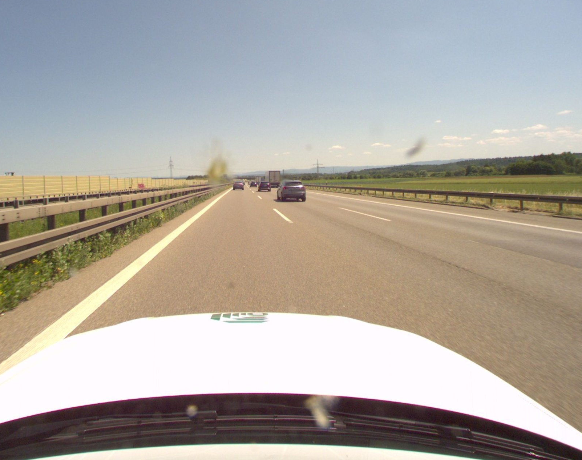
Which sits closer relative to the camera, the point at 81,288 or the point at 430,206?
the point at 81,288

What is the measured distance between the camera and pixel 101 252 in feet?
22.8

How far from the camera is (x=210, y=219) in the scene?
1381 cm

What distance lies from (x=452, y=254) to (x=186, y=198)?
51.4 feet

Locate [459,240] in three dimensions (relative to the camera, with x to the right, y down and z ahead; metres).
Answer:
(4.01, 0.18, 9.56)

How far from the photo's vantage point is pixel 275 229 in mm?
11323

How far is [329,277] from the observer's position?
5.83m

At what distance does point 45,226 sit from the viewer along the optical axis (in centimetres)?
712

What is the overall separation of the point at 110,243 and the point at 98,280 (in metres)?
2.23

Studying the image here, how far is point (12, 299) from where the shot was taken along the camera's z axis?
157 inches

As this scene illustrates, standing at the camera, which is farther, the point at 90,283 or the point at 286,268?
the point at 286,268

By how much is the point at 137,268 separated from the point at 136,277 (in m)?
0.72

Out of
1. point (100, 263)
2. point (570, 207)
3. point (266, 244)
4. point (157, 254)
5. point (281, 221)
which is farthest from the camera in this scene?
point (570, 207)

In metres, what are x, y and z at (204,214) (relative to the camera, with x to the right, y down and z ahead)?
(-4.07, -0.69, 15.95)

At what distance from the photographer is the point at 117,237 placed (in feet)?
28.6

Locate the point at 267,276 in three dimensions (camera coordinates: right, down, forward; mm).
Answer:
(-434, 725, 5835)

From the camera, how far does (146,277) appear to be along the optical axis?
547 cm

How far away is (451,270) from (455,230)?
5.34 meters

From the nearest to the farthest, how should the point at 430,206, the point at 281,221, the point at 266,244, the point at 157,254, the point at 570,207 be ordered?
the point at 157,254
the point at 266,244
the point at 281,221
the point at 570,207
the point at 430,206

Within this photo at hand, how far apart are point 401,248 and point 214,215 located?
30.1 feet

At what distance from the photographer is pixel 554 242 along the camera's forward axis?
369 inches

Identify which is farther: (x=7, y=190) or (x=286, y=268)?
(x=7, y=190)

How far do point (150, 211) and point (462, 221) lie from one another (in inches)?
435
